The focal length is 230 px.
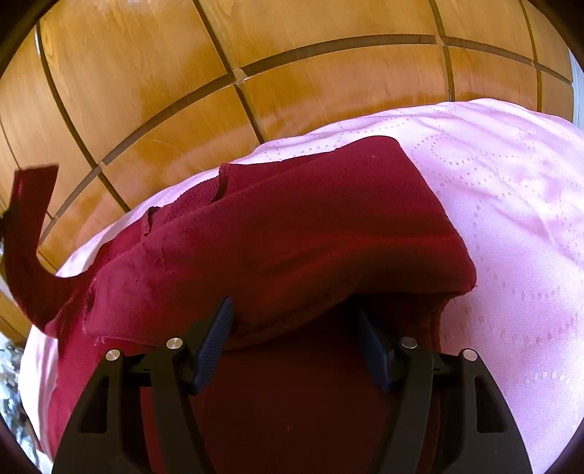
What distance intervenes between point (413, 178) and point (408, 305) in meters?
0.078

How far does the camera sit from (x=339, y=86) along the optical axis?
0.304 meters

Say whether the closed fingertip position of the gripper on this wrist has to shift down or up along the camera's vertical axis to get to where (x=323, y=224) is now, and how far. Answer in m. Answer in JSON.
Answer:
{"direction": "up", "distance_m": 0.046}

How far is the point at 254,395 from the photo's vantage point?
0.313ft

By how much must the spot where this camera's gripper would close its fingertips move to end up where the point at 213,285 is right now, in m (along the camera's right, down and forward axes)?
(-0.050, -0.010, 0.004)

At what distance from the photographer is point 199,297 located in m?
0.133

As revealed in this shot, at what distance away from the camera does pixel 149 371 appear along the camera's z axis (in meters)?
0.061

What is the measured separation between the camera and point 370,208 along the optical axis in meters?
0.116

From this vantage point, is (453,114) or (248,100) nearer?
(453,114)

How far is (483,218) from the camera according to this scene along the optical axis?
0.385 ft

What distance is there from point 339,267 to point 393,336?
0.127 ft

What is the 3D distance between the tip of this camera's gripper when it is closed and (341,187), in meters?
0.076

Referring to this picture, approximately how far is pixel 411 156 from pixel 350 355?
186 mm

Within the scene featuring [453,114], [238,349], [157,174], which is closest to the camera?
[238,349]

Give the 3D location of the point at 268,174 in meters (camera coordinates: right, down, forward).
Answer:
(-0.023, -0.066, 0.211)

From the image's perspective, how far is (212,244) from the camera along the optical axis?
0.477 ft

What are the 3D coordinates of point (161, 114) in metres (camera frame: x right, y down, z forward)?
(-0.239, -0.237, 0.315)

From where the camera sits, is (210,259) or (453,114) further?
(453,114)

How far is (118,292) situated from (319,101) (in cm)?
39.1

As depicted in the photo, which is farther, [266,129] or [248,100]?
[266,129]

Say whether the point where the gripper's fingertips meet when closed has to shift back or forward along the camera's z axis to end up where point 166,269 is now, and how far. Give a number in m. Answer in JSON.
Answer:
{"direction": "forward", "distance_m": 0.023}

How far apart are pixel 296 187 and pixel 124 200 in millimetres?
513

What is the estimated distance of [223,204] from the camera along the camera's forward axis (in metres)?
0.158

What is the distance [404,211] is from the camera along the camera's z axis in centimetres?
10.6

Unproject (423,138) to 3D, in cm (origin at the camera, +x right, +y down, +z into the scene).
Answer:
(14.8, -11.7, 20.1)

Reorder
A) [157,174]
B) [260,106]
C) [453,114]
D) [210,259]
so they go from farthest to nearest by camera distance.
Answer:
1. [157,174]
2. [260,106]
3. [453,114]
4. [210,259]

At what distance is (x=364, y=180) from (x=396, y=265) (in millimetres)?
65
